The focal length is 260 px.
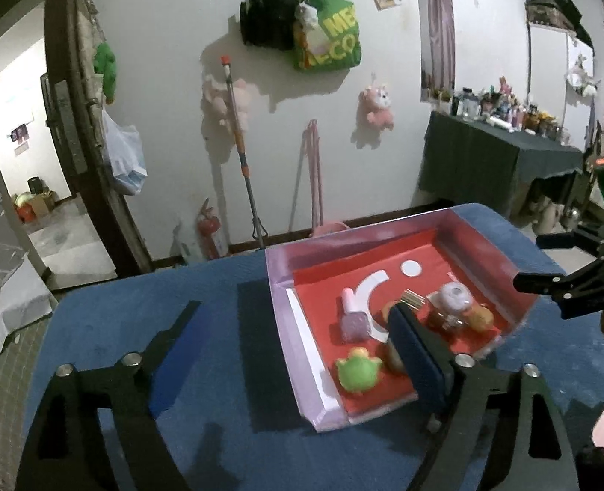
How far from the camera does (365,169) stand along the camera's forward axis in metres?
1.49

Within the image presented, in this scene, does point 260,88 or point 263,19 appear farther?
point 260,88

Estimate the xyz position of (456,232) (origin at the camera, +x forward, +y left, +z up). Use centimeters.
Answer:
(38.9, -26.0, 1.9)

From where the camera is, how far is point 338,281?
38.5cm

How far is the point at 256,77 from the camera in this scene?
1.04 meters

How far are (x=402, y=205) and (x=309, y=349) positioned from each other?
5.344 ft

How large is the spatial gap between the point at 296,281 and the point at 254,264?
0.09 m

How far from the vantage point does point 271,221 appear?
153.7 cm

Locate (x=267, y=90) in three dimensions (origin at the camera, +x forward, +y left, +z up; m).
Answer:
(1.099, 0.164, 0.737)

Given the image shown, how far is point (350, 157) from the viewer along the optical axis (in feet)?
4.67

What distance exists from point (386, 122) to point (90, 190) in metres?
1.33

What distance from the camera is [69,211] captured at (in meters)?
2.64

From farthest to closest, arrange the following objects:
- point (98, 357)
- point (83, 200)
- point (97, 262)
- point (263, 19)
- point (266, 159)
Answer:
point (97, 262) > point (266, 159) > point (263, 19) > point (83, 200) > point (98, 357)

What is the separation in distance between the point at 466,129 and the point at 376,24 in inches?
28.92

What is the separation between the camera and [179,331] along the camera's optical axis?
0.300 feet

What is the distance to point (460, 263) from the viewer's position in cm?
38.2

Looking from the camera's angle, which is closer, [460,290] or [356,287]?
[460,290]
